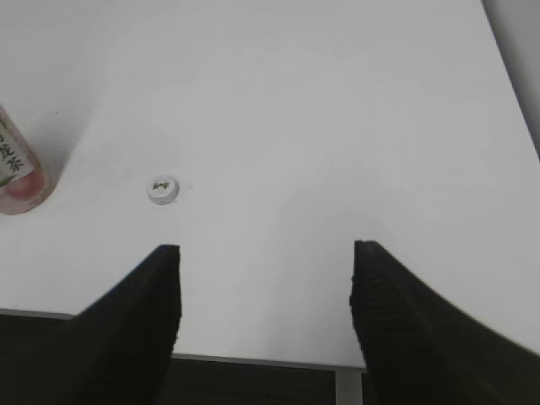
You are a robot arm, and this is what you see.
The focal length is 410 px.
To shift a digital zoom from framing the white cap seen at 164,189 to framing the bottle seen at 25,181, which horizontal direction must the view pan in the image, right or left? left
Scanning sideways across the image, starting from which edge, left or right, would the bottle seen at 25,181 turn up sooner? left
